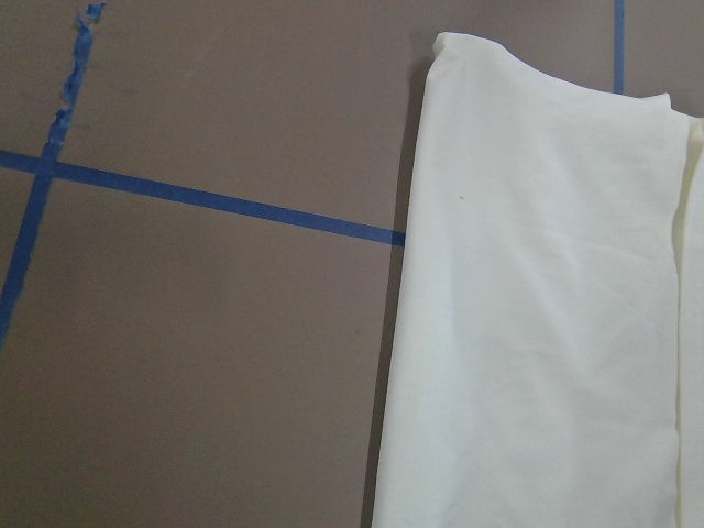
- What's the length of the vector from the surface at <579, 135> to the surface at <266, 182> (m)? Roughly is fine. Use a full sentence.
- The straight-line distance between the surface at <579, 135> and the surface at <266, 182> is 0.25 m.
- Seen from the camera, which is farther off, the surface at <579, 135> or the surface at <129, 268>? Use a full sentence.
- Ranking the surface at <579, 135> and the surface at <129, 268> by depth, the farther comes out as the surface at <579, 135>.
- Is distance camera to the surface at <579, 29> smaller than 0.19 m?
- nope
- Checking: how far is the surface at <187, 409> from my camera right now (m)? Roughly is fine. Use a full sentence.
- The distance between the camera and the surface at <187, 409> comes out to 0.30 m.
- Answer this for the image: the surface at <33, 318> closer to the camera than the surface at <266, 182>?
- yep
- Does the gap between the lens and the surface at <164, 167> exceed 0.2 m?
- yep
